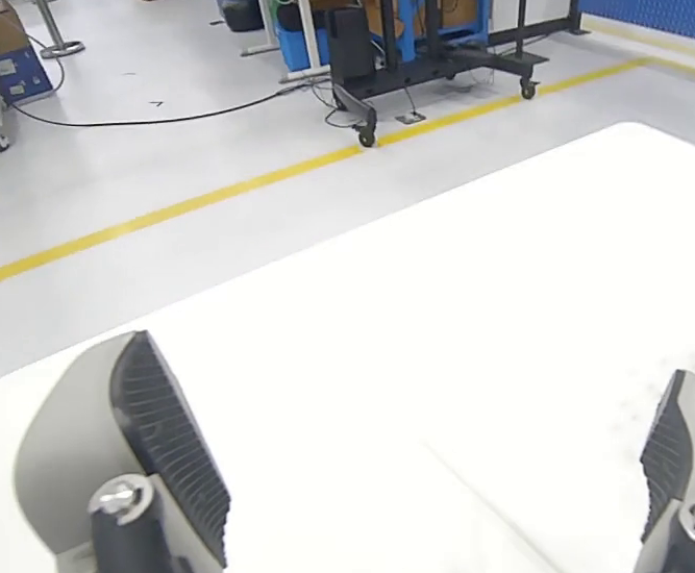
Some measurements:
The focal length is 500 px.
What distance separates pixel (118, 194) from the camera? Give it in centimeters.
The distance from the camera to pixel (118, 194) is 228.9 cm.

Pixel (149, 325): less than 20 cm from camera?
no

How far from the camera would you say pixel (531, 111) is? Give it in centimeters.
The z-distance from the camera to pixel (531, 111) is 250.3 cm.

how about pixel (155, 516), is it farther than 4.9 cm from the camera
yes

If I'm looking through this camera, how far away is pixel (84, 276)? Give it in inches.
The z-distance from the camera to pixel (84, 276) is 73.2 in.

